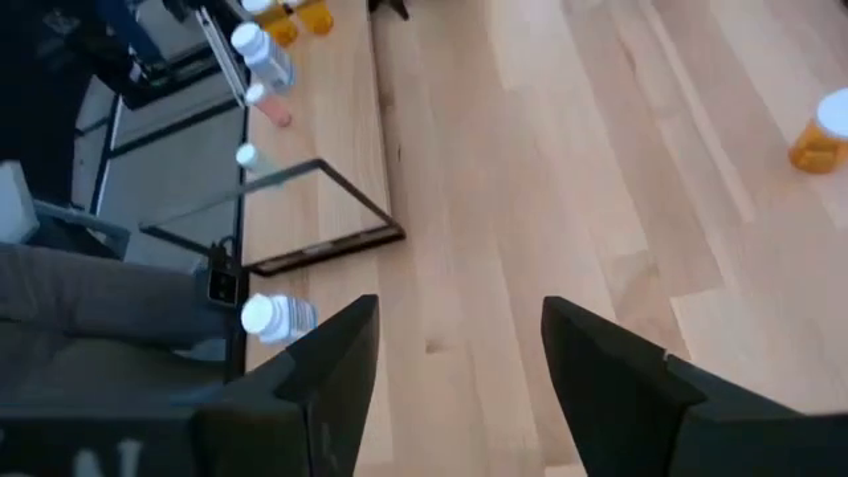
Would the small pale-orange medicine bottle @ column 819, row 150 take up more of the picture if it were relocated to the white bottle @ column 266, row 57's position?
No
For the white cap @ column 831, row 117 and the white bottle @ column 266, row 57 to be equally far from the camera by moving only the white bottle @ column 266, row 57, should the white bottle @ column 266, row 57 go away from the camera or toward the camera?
Toward the camera
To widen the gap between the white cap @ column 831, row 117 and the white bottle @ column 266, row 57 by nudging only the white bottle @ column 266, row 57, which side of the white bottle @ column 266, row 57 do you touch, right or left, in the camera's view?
Right
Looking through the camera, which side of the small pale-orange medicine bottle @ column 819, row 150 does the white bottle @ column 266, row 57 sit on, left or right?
Left
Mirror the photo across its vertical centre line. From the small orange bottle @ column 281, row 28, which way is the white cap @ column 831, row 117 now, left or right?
Left
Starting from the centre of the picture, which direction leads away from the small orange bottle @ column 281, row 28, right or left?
Right
